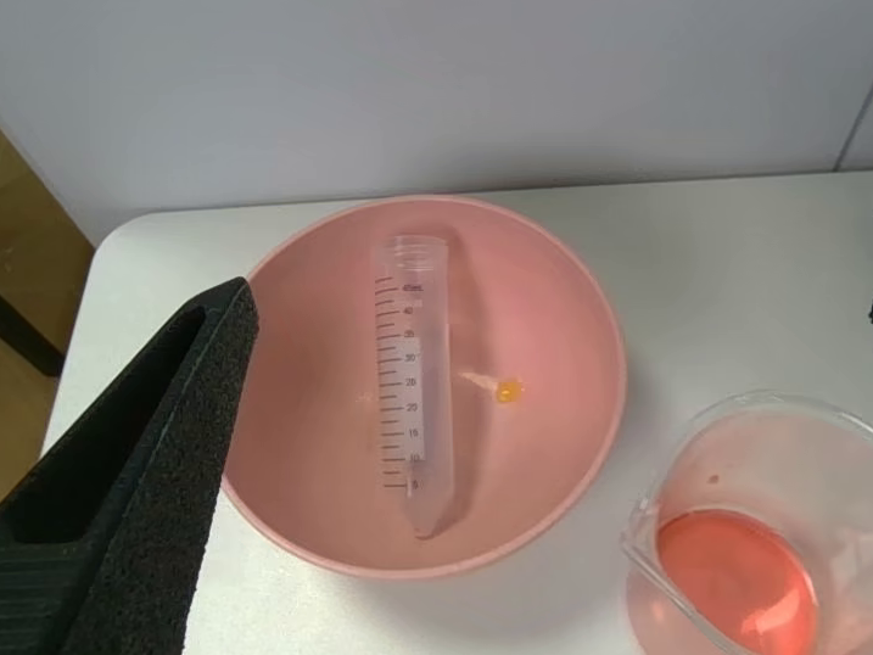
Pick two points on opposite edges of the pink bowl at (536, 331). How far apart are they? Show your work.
True size ≈ 14.8 cm
Edge pixels: (405, 579), (455, 197)
Size in the image = √((455 - 405)² + (579 - 197)²) = 385 px
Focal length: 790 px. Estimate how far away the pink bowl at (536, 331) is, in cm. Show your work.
Distance from the camera = focal length × true size / size in the image = 790 × 14.8 / 385 = 30.4 cm
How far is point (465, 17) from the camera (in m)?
0.32
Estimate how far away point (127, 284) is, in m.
0.39
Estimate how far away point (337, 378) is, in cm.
33.8
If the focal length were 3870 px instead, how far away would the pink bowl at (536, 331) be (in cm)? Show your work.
Distance from the camera = focal length × true size / size in the image = 3870 × 14.8 / 385 = 148.8 cm
